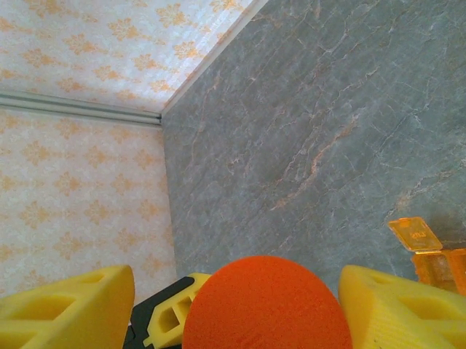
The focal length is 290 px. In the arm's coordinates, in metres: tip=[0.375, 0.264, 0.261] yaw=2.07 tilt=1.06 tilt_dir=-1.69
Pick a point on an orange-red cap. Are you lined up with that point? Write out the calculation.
Orange-red cap: pixel (266, 305)
Spot straight below the gripper: (237, 279)
Offset right in the picture ≈ 0.009 m
Offset up in the picture ≈ -0.006 m
Picture right, in the arm's axes = (cos(yaw), sin(yaw)) = (cos(2.07), sin(2.07)) = (-0.479, 0.878)
Picture up, in the arm's axes = (-sin(yaw), cos(yaw)) = (-0.878, -0.479)
Move = offset right × picture right + offset up × picture up = 0.009 × (-0.479, 0.878) + (-0.006) × (-0.878, -0.479) = (0.001, 0.011) m
Target = tip + move = (0.375, 0.264) + (0.001, 0.011) = (0.376, 0.275) m
Distance to move = √(0.001² + 0.011²) = 0.011 m
Lined up (within 0.02 m)? 0.011 < 0.02, so yes
